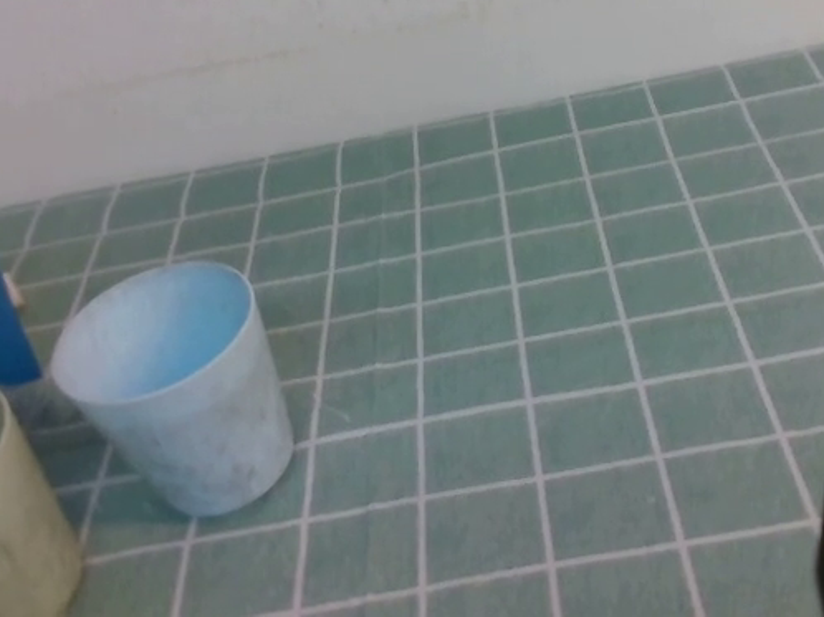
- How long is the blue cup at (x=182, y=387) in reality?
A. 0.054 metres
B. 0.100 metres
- B
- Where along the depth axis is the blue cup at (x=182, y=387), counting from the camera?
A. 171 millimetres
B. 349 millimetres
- B
